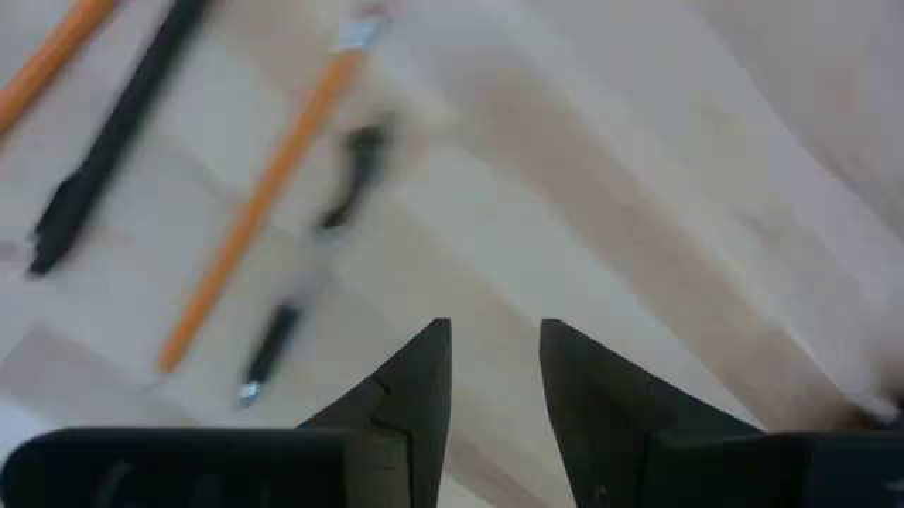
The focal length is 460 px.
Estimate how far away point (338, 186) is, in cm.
19.6
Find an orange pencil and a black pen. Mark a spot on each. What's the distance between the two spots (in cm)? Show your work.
Orange pencil: at (26, 91), depth ~ 17.1 cm
Black pen: at (369, 140), depth ~ 19.4 cm
Gap in the image plane ~ 12.5 cm
Depth gap = 19.4 - 17.1 = 2.3 cm
Straight-line distance = sqrt(gap in the image plane**2 + depth gap**2) = sqrt(12.5**2 + 2.3**2) = 12.7 cm
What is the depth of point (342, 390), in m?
0.216
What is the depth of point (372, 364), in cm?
21.5
